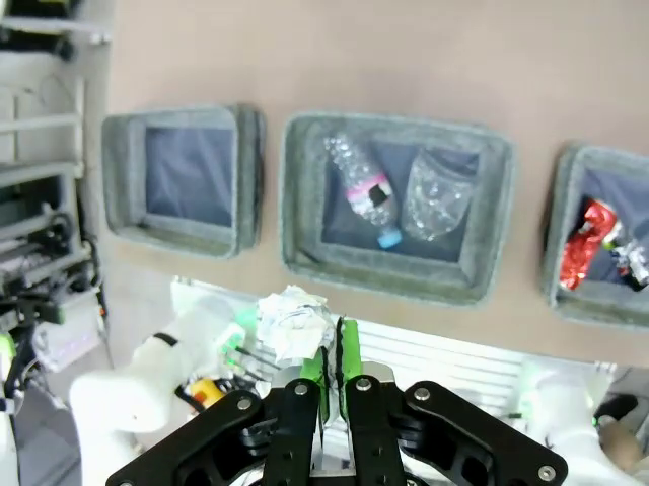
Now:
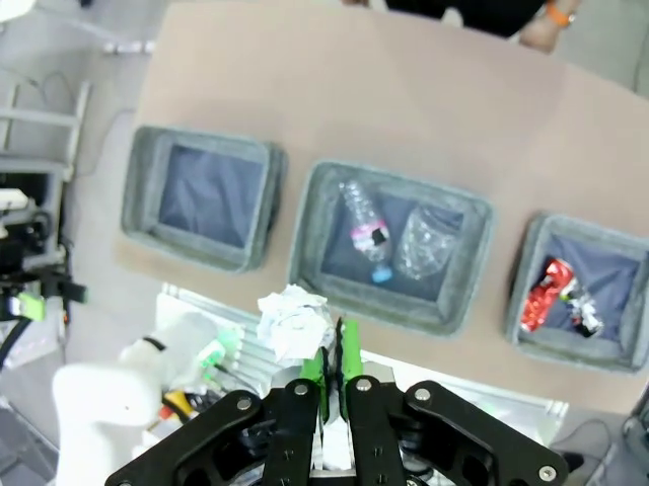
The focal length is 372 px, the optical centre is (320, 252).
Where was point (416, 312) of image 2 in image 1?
[436, 276]
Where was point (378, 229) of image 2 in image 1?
[377, 186]
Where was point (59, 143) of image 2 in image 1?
[66, 142]
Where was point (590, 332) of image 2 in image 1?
[641, 285]
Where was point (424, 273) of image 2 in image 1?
[438, 232]
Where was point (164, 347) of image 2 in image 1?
[176, 342]
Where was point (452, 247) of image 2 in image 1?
[470, 196]
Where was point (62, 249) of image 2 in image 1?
[87, 245]
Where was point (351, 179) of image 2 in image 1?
[338, 131]
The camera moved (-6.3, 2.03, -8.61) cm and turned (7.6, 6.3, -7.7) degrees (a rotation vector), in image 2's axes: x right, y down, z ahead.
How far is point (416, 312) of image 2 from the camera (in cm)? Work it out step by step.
Same point in image 1: (436, 276)
Lens distortion: small
With the camera's turn undone = (436, 276) rotated by (-7.6, -6.3, 7.7) degrees = (387, 337)
Parallax in x = 387 - 416 = -29 px
Pixels from centre = 387 - 320 = 67 px
Depth = (focal length * move right - pixels from centre * move ahead) / parallax = (372 * (-6.3) - 67 * (-8.61)) / (-29) = (-2343.6 - (-576.87)) / (-29) = -1766.73 / (-29) = 60.9 cm
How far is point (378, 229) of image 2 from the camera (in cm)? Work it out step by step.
Same point in image 1: (377, 186)
Lens distortion: small
With the camera's turn undone = (377, 186) rotated by (-7.6, -6.3, 7.7) degrees = (340, 242)
Parallax in x = 340 - 378 = -38 px
Pixels from centre = 340 - 320 = 20 px
Depth = (focal length * move right - pixels from centre * move ahead) / parallax = (372 * (-6.3) - 20 * (-8.61)) / (-38) = (-2343.6 - (-172.2)) / (-38) = -2171.4 / (-38) = 57.1 cm
